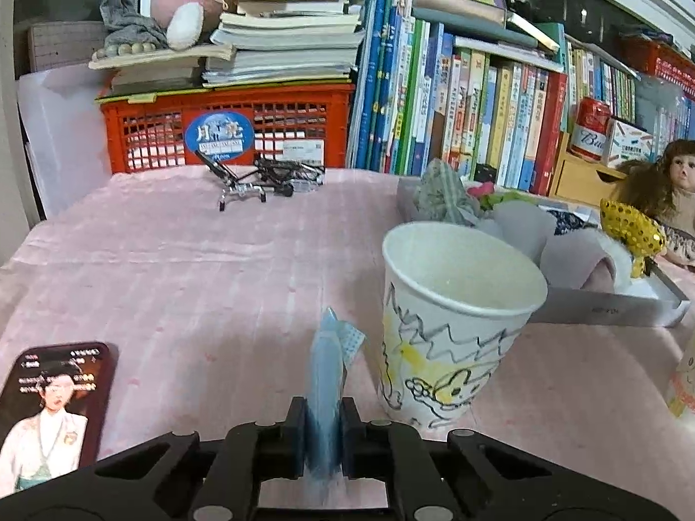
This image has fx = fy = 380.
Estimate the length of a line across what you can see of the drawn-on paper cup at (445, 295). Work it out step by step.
Physical span ~ 9.9 cm
Opposite edges: (379, 389), (489, 234)
Span in pixels = sqrt((489 - 379)**2 + (389 - 234)**2) = 190 px
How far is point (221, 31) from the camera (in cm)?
38.8
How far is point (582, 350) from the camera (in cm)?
24.4
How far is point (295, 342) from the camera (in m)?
0.239
